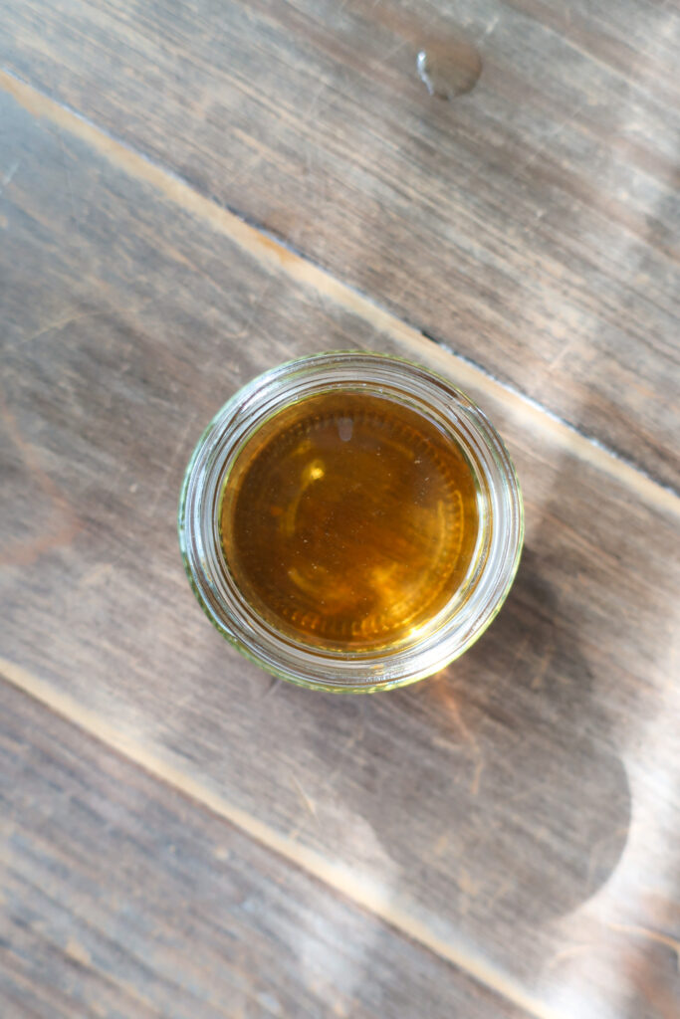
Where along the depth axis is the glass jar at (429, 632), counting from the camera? 23.3 cm
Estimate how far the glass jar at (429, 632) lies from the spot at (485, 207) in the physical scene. 9.2 cm
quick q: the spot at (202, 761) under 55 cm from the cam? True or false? true
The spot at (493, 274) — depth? 23.8 cm
